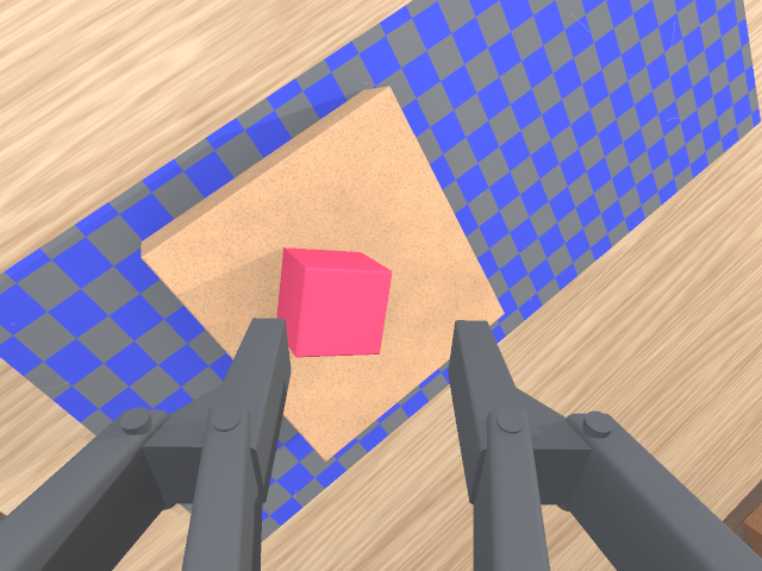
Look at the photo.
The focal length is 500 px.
fingertips to the cube at <332, 302> along approach axis:
9.8 centimetres
approach-axis distance from the jaw tips to the box at <333, 207>:
15.2 centimetres
the box at <333, 207> lateral side relative to the gripper:
left
fingertip-to-cube at <332, 302> lateral offset:
1.9 centimetres left
